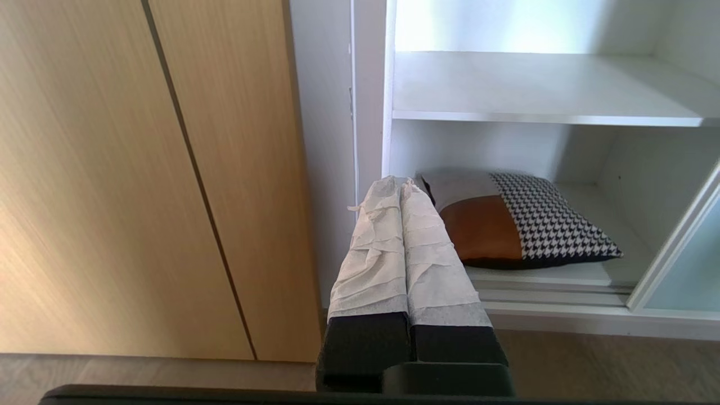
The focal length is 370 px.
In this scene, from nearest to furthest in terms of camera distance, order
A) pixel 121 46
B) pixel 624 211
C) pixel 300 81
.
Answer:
pixel 121 46 < pixel 300 81 < pixel 624 211

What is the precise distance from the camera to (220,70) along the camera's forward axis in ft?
1.513

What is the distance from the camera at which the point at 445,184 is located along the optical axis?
1.166 metres

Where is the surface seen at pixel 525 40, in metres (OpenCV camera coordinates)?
(0.486, -0.492, 1.056)

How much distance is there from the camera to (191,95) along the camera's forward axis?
482 millimetres

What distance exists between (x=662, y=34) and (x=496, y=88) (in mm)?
606

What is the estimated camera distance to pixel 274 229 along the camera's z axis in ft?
2.017

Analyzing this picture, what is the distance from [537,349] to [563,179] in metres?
0.719

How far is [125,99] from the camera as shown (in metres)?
0.489

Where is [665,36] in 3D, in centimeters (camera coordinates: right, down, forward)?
(86.3, -48.5, 101.7)

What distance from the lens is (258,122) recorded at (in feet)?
1.646

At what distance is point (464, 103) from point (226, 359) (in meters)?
0.806

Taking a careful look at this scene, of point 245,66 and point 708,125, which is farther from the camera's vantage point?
point 708,125

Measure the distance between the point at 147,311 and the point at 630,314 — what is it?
113.5 centimetres

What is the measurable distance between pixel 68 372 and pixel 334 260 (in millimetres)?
706

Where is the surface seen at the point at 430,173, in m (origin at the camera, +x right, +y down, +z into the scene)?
(0.267, -0.132, 1.368)

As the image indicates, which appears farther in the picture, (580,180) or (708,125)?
(580,180)

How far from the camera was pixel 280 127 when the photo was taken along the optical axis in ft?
1.659

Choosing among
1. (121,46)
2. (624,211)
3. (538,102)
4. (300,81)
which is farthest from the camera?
(624,211)

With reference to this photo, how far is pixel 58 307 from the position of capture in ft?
2.576

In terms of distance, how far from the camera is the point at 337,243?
79.2cm

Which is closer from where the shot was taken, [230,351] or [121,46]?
[121,46]

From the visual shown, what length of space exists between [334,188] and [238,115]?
25.5cm
